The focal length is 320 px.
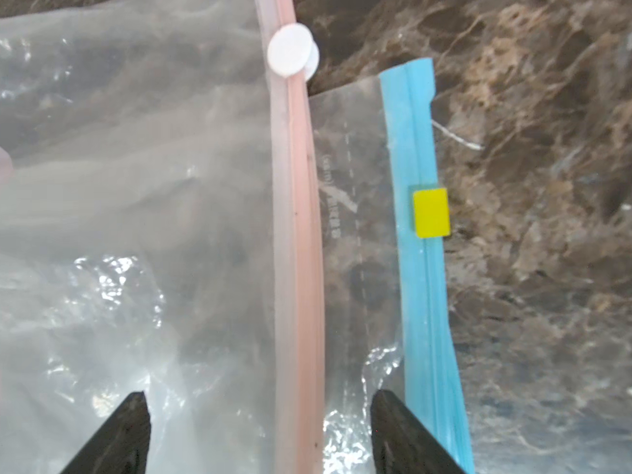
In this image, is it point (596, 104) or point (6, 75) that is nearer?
point (596, 104)

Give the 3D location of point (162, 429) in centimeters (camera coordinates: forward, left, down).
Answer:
(12.8, 6.4, 7.5)

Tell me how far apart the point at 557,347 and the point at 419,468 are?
0.067 meters

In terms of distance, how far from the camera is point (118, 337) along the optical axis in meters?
0.129

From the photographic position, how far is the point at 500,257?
0.117 m

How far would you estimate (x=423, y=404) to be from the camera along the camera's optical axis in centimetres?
11.7

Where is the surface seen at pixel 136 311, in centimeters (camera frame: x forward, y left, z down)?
(12.8, 7.7, 3.0)

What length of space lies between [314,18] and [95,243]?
125mm

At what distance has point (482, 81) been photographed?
0.379 ft

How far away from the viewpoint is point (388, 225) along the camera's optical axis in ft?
0.393

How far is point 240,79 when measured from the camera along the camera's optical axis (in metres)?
0.122

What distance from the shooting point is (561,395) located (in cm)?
11.6

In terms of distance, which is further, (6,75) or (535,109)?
(6,75)

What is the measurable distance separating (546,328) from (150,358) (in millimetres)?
142

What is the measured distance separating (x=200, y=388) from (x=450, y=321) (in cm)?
9.6

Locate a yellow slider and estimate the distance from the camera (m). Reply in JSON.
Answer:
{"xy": [431, 213], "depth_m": 0.114}

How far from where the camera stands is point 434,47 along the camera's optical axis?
11.7cm

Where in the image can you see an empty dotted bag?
[51,213]
